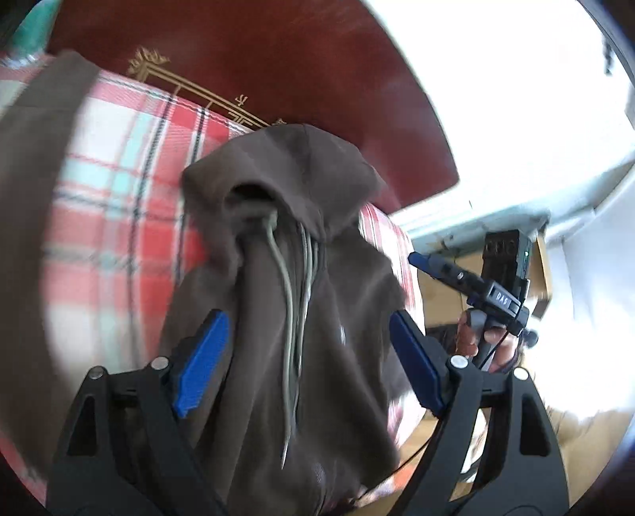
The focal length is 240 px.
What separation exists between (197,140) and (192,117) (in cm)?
4.3

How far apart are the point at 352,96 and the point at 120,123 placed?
1.048ft

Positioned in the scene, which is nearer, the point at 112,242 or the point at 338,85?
the point at 112,242

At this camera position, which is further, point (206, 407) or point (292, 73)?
point (292, 73)

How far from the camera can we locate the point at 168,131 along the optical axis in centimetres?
24.9

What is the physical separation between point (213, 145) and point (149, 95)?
133 millimetres

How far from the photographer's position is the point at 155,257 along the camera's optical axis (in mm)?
215

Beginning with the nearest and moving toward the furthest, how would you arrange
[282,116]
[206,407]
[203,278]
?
[206,407]
[203,278]
[282,116]

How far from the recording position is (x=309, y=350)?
28.0 cm

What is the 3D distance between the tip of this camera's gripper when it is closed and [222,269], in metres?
0.146

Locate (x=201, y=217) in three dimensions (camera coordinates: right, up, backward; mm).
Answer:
(-125, 43, -256)

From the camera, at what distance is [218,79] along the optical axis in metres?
0.241

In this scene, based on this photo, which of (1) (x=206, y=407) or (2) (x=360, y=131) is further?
(2) (x=360, y=131)

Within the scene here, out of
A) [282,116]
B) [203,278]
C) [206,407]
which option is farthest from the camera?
[282,116]

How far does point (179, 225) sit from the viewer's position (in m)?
0.245

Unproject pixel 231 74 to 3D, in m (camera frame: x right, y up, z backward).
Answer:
(-0.102, 0.230, -0.237)

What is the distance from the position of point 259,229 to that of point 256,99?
19.2 cm

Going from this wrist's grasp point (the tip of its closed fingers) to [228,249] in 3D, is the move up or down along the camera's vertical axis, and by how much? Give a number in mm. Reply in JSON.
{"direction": "up", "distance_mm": 40}

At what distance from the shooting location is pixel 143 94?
0.220 metres

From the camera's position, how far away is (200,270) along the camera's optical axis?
0.232m

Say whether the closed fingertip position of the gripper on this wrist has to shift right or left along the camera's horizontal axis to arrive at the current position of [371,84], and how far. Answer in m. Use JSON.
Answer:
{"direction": "right", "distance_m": 0.087}

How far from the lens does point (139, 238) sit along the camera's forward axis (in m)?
0.204

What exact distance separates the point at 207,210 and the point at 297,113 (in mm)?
202

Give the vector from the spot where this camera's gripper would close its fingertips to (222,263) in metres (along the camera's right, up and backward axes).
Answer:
(-0.092, 0.026, -0.114)

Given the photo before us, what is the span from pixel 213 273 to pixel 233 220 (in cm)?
6.1

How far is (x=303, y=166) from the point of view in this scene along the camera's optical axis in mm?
312

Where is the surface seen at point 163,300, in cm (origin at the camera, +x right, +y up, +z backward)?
(-14.9, -4.6, -21.1)
